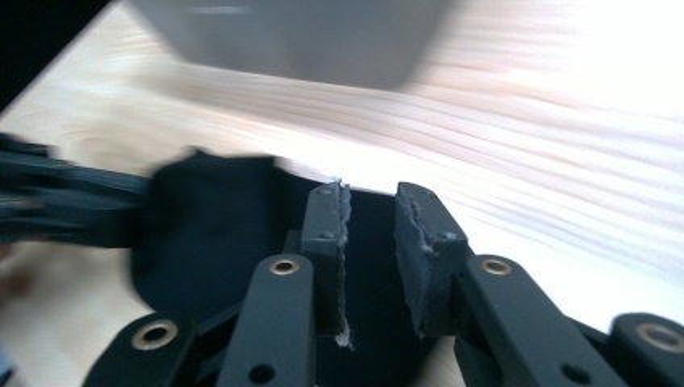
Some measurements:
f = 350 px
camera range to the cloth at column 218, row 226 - 0.171 m
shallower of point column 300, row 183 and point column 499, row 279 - point column 499, row 279
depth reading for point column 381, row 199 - 0.163 m
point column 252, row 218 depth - 0.169 m
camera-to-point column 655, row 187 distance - 0.128 m
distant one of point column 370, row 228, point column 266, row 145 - point column 266, row 145
